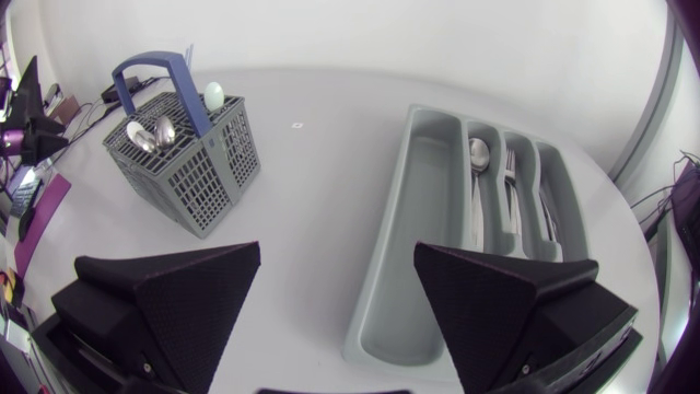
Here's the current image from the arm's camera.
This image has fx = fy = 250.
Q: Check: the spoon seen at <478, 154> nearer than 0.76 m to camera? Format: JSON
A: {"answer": true}
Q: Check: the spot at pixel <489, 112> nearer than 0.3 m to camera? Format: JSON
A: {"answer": false}
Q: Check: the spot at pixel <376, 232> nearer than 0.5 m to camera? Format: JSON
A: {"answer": true}
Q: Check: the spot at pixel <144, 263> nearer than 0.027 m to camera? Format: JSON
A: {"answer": false}
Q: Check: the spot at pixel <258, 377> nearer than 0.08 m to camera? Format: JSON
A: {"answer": false}
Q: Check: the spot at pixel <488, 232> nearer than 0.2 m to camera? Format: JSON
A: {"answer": false}
